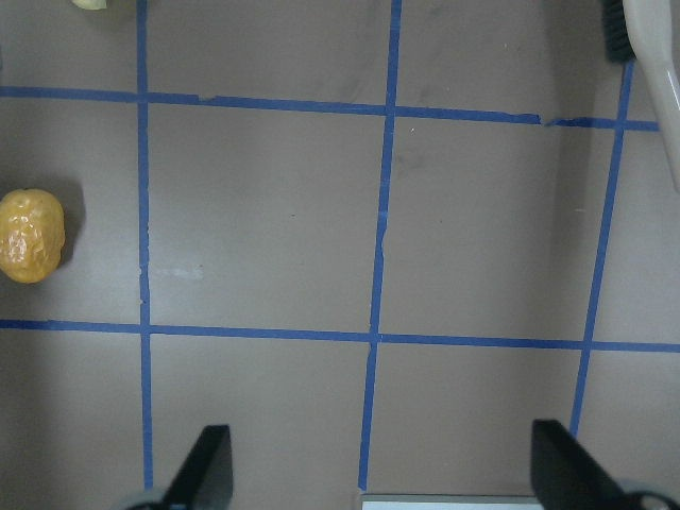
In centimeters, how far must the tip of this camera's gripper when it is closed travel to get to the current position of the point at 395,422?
42.0

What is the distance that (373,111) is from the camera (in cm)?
49.2

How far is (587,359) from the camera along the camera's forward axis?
551 mm

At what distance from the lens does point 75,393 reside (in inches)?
21.11

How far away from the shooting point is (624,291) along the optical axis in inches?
21.15

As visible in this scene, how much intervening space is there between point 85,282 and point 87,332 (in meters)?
0.055

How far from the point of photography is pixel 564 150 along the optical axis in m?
0.507

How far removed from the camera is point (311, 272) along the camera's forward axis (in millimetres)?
521

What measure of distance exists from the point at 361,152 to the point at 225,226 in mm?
160

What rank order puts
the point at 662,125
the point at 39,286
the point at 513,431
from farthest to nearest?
the point at 513,431, the point at 39,286, the point at 662,125

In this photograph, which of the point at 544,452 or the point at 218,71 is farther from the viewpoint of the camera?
the point at 218,71

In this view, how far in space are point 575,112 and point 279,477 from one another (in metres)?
0.512

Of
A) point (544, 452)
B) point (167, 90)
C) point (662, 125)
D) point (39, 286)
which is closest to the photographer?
point (544, 452)

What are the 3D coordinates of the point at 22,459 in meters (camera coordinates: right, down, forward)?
(-0.364, 0.234, 0.548)

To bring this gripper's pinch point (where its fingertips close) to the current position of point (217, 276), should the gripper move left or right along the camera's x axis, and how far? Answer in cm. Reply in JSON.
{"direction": "left", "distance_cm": 14.7}

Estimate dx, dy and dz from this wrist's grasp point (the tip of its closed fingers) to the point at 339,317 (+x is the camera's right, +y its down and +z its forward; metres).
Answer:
(-0.018, 0.011, 0.371)

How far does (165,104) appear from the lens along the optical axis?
0.483 m

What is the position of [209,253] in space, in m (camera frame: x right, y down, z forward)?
(-0.143, 0.002, 0.513)

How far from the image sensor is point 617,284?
535 millimetres

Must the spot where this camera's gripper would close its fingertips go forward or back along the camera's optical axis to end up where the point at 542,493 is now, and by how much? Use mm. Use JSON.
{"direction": "back", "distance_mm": 21}

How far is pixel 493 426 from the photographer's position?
561 mm

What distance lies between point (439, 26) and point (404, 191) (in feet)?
0.539

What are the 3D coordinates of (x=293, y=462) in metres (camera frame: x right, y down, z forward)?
(-0.060, 0.241, 0.561)

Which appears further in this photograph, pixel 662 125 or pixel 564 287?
pixel 564 287

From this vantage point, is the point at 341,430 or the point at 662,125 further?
the point at 341,430

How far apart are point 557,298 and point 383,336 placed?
0.639 ft

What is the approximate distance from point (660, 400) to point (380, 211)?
0.393 m
